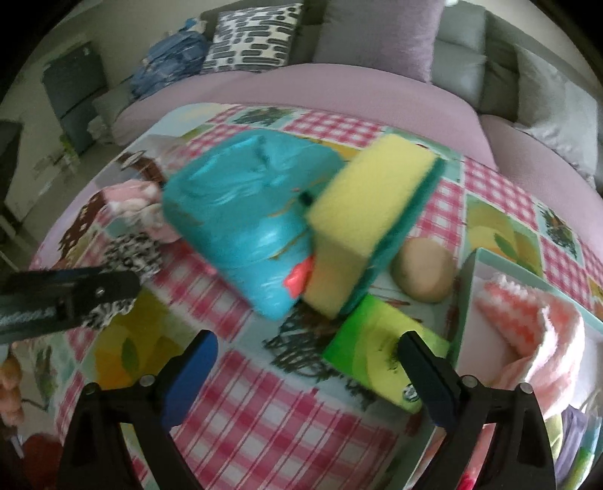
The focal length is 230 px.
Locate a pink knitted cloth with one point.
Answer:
(534, 323)

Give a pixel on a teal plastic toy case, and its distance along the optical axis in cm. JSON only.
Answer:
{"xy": [245, 215], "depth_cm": 8.1}

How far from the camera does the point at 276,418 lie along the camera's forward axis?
0.115m

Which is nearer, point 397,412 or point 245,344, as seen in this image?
point 397,412

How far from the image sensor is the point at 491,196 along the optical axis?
201 millimetres

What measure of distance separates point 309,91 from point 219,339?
1.604 ft

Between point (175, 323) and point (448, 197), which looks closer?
point (175, 323)

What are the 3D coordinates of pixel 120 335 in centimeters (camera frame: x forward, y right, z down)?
(14.2, -15.6, 5.9)

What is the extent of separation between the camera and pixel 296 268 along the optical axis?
10.6 cm

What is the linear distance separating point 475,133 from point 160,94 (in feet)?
3.640

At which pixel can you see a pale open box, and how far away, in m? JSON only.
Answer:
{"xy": [467, 301], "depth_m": 0.116}

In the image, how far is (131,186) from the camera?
14.7 cm

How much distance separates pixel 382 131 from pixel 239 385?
33.0cm

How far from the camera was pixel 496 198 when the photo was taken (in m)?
0.199

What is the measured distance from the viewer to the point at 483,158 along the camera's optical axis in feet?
0.916

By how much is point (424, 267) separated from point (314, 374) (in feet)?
0.330

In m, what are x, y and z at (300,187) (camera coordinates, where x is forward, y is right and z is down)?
(0.087, -0.002, -0.031)

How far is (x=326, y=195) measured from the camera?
7.1 cm

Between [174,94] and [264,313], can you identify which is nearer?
[264,313]

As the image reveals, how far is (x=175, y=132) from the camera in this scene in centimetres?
32.3

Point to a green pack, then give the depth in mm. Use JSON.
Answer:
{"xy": [377, 357], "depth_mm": 110}
